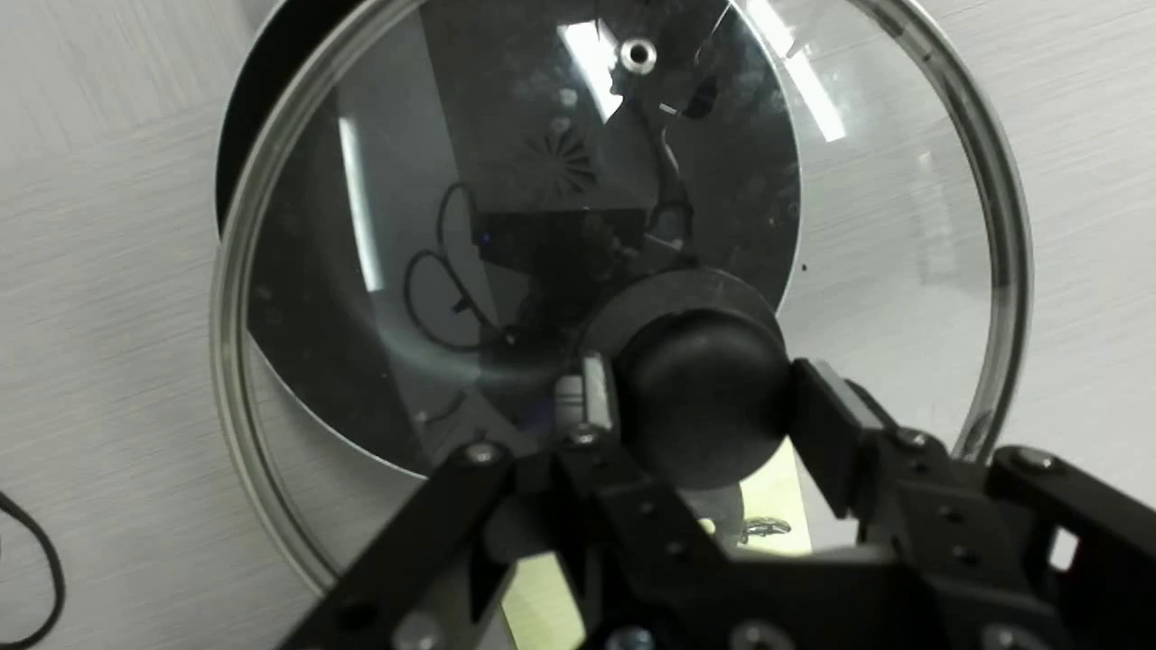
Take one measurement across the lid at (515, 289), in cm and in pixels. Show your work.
Physical span ~ 24.9 cm
Opposite edges: (214, 295), (1029, 281)
Apparent span = sqrt((1029 - 214)**2 + (295 - 281)**2) = 815 px
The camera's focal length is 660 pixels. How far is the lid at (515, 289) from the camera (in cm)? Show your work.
Depth = focal length * physical span / apparent span = 660 * 24.9 / 815 = 20.2 cm
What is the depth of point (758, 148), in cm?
20.2
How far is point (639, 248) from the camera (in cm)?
20.3
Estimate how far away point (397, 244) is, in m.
0.194
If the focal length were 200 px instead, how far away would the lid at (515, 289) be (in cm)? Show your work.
Depth = focal length * physical span / apparent span = 200 * 24.9 / 815 = 6.1 cm
